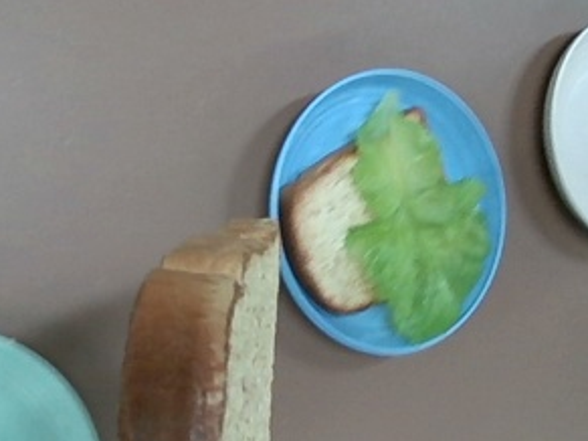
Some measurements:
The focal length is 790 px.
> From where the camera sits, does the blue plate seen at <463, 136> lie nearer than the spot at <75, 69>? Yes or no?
no
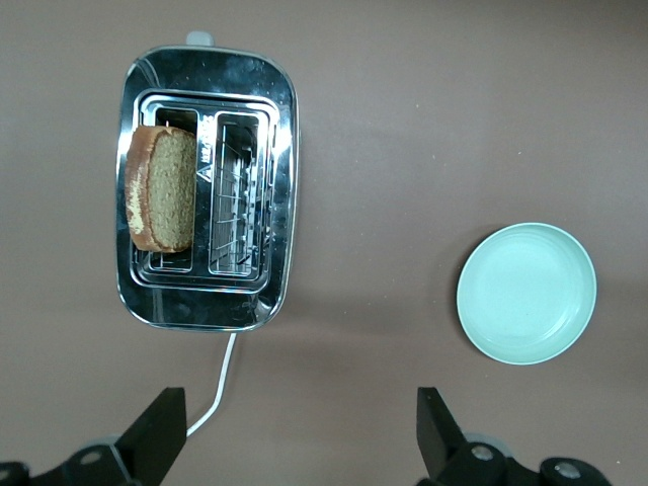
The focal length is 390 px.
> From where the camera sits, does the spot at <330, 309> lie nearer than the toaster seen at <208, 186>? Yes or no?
no
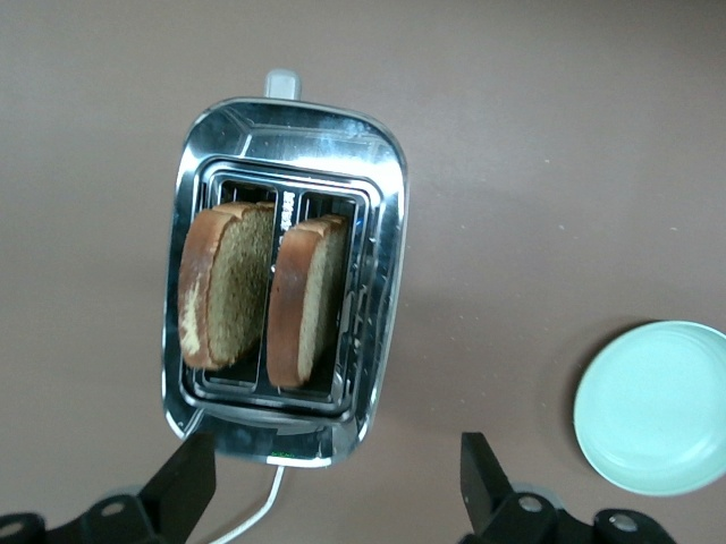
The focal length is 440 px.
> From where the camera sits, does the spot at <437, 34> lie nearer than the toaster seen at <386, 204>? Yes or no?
no
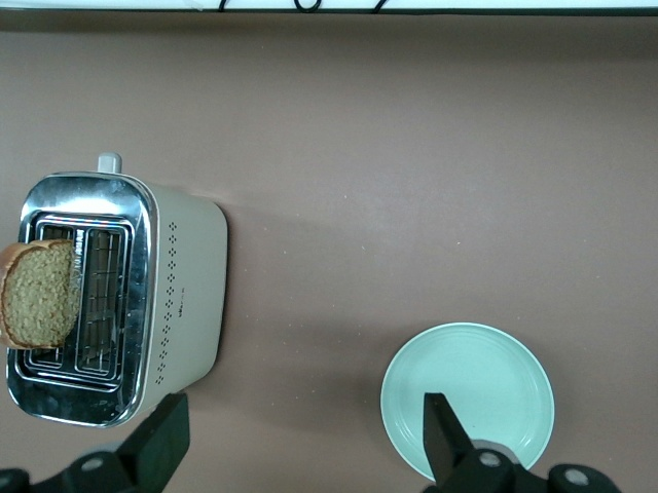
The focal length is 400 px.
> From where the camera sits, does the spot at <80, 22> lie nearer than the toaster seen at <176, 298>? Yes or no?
no
